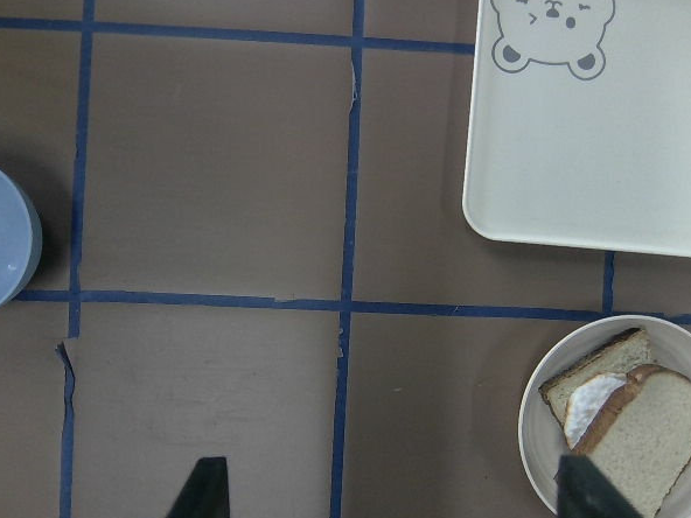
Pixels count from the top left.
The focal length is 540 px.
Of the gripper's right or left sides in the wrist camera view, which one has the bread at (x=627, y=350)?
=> right
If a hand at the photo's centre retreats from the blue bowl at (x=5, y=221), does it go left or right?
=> right
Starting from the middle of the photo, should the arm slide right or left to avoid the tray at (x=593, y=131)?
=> left
